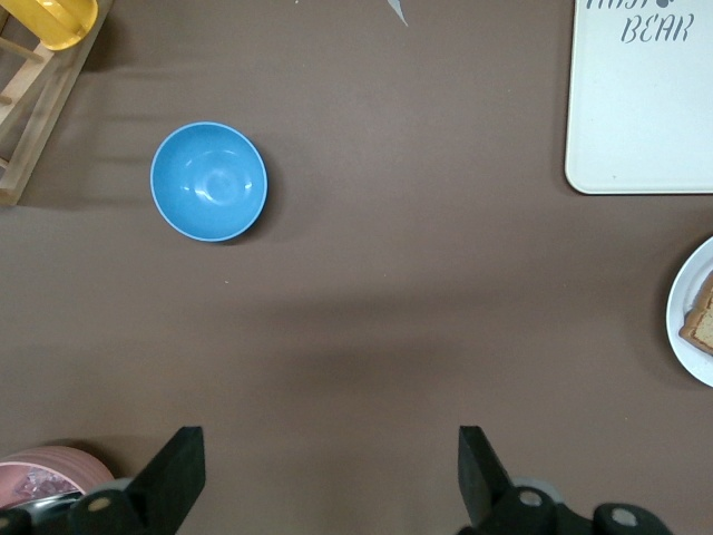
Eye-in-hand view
Query: Guess how far the blue bowl at column 210, row 183 is from the lens. (Unit: cm)
Result: roughly 52.7cm
Query: Distance from the spot at pixel column 457, row 71 to the blue bowl at column 210, row 183? (Unit: cm)
Result: roughly 32.8cm
Query: distance camera the spot at pixel column 513, row 254
(Unit: cm)
Result: roughly 54.7cm
Query: how far away is the spot at pixel column 661, row 227 from the camera in this shot
(Unit: cm)
Result: roughly 54.2cm
Query: Which is nearest the camera out of the spot at pixel column 250, row 489 and the spot at pixel column 457, row 71?
Result: the spot at pixel column 457, row 71
